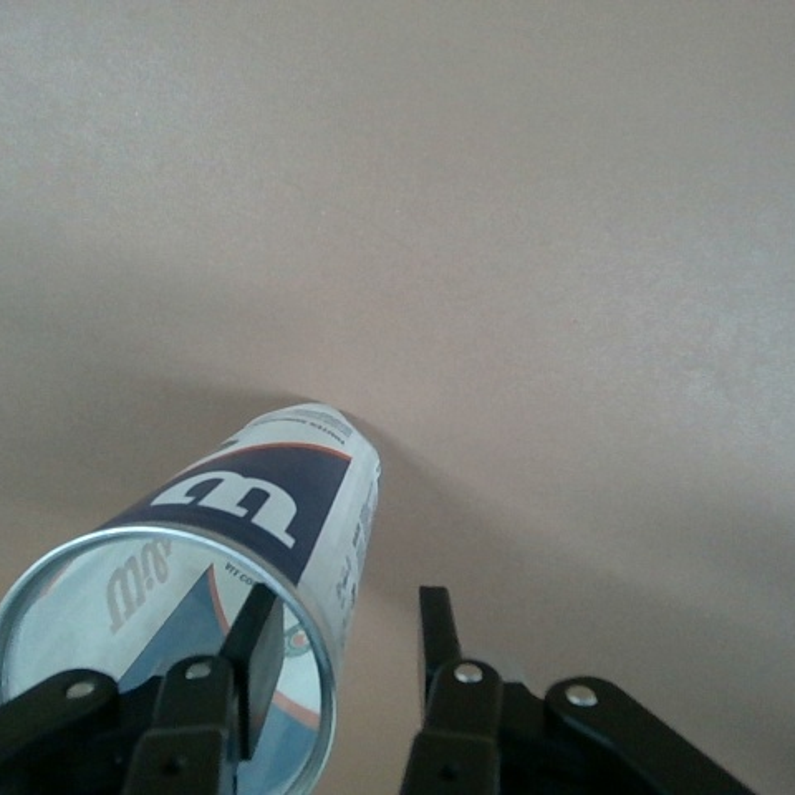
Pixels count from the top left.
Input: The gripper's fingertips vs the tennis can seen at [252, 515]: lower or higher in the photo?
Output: Lower
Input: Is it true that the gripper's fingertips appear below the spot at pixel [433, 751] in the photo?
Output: No
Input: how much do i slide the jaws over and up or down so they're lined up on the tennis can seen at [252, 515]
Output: Left: 0.9 inches, up: 1.5 inches
